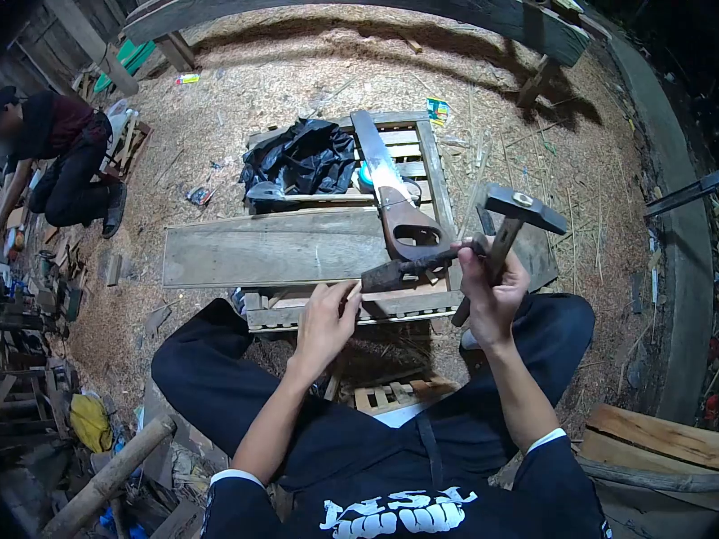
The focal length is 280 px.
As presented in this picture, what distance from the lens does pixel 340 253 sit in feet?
1.540

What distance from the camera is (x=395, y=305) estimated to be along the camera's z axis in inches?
18.13

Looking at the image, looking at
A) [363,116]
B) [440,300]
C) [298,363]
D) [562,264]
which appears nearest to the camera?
[298,363]

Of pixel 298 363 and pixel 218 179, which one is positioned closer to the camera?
pixel 298 363

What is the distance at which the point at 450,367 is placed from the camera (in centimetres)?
81.2

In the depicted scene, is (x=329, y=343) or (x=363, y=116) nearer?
(x=329, y=343)

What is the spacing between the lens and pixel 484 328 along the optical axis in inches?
10.49

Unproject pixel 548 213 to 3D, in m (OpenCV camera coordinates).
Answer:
(0.142, -0.043, 0.170)

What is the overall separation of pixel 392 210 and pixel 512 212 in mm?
289

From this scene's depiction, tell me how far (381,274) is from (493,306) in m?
0.167

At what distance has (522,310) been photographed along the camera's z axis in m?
0.423

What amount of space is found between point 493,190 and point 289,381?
1.096ft

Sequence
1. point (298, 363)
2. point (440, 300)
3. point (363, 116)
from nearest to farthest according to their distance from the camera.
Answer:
point (298, 363)
point (440, 300)
point (363, 116)

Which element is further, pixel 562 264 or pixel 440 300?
pixel 562 264

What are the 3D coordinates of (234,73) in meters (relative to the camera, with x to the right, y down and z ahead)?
(-0.634, -0.995, 1.036)

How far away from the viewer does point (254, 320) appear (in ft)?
1.545

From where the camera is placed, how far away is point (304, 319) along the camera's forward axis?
0.392m

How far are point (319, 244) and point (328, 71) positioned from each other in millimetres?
968

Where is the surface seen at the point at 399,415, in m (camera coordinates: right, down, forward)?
(0.080, 0.299, 0.507)

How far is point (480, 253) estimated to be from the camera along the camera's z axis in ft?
0.783

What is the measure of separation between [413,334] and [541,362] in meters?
0.503

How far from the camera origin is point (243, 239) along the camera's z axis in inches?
18.60

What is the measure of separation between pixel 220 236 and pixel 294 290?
17.5 cm
